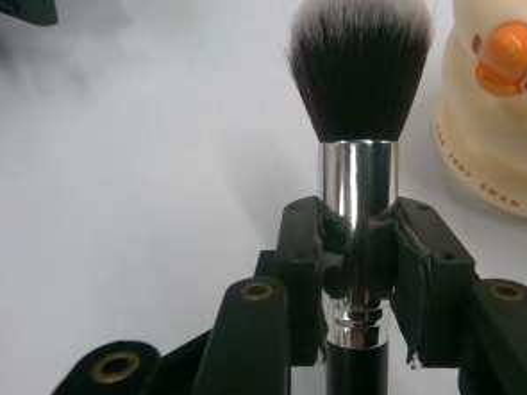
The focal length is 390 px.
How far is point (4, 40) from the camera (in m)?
0.31
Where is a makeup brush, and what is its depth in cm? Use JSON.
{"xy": [359, 40], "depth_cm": 8.5}
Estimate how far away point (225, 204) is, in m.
0.21
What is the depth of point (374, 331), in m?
0.09
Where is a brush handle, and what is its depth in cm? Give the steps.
Position in the image: (354, 367)
Edges: (327, 386), (386, 386)
Size in pixels = 386 - 327 = 59 px
True size ≈ 1.4 cm
Distance from the camera = focal length × true size / size in pixels = 390 × 1.4 / 59 = 9.3 cm
